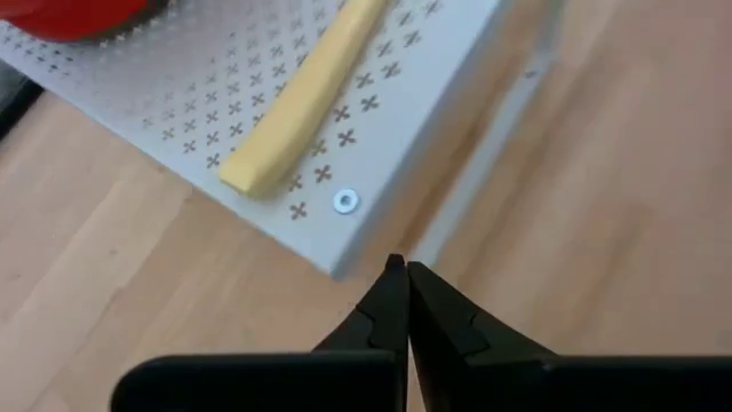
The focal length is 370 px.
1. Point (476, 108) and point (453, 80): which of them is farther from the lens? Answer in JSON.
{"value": "point (476, 108)"}
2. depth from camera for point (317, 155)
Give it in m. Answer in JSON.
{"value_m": 0.130}
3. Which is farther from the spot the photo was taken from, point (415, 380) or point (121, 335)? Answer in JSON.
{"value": "point (121, 335)"}
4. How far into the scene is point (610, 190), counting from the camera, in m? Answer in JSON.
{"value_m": 0.222}
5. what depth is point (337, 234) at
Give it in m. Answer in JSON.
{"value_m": 0.116}
